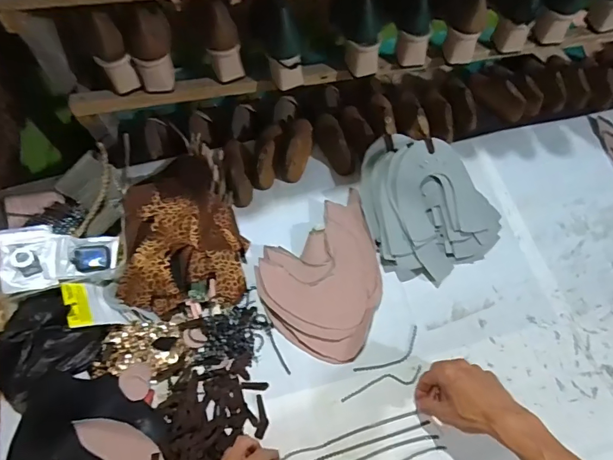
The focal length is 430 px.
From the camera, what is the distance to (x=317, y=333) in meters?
0.67

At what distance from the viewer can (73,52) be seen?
771 mm

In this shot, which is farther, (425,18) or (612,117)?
(612,117)

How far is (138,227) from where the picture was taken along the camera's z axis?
27.02 inches

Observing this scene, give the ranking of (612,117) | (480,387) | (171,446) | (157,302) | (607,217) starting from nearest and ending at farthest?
(480,387) → (171,446) → (157,302) → (607,217) → (612,117)

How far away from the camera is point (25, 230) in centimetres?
67.5

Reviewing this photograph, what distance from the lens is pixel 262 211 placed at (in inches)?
30.74

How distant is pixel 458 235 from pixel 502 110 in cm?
31.2

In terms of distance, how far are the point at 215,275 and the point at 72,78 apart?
0.44m

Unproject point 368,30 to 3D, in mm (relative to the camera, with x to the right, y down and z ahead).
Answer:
(100, -322, 694)

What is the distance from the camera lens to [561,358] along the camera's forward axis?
2.127 ft

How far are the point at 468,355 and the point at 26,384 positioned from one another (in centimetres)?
62.5

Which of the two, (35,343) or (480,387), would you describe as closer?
(480,387)

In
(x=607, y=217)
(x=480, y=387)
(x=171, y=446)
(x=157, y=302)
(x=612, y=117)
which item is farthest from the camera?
(x=612, y=117)

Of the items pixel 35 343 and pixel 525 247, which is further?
pixel 525 247

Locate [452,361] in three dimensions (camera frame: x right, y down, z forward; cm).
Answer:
(19.6, 17.6, 57.2)

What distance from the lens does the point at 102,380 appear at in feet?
2.05

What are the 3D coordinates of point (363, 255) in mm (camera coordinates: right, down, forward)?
(93, 41, 702)

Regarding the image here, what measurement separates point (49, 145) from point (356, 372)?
0.91m

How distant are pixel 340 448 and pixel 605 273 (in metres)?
0.51

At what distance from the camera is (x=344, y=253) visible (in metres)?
0.71

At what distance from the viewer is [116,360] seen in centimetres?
63.4

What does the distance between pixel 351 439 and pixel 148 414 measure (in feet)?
0.94
